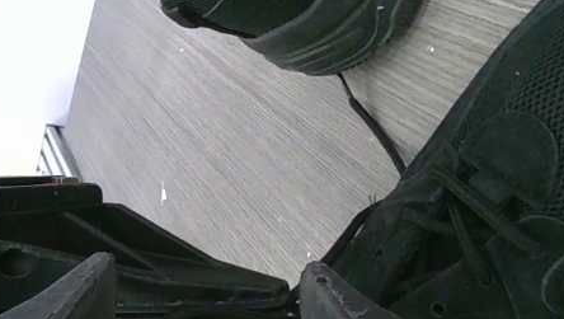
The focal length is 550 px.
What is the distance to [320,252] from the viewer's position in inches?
12.55

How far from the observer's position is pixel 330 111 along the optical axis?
1.069 ft

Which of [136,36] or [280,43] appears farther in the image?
[136,36]

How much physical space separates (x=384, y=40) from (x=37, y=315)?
0.225m

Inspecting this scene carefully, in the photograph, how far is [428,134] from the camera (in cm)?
27.2

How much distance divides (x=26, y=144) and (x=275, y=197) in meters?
0.576

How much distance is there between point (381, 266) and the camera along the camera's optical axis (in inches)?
6.97

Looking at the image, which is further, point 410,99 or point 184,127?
point 184,127

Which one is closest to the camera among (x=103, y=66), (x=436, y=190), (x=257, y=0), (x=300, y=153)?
(x=436, y=190)

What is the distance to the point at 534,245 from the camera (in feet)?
0.497

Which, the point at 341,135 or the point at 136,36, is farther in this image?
the point at 136,36

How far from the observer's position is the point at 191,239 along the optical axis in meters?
0.436

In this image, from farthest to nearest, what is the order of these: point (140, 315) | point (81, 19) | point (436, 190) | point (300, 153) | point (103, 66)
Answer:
point (81, 19), point (103, 66), point (300, 153), point (436, 190), point (140, 315)

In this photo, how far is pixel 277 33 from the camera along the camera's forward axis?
0.888ft

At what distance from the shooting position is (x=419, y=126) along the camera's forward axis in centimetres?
27.6

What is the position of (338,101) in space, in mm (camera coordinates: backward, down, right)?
(-322, -33, 31)

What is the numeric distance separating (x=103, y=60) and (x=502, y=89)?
0.545 meters

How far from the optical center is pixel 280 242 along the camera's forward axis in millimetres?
349

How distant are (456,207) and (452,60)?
0.375ft

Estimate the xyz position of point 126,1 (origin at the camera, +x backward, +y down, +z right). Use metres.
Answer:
(-0.597, -0.172, -0.171)

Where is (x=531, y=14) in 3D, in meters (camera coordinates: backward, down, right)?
(-0.180, -0.044, 0.075)

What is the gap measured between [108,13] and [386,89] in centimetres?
45.0

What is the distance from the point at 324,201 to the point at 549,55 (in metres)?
0.174
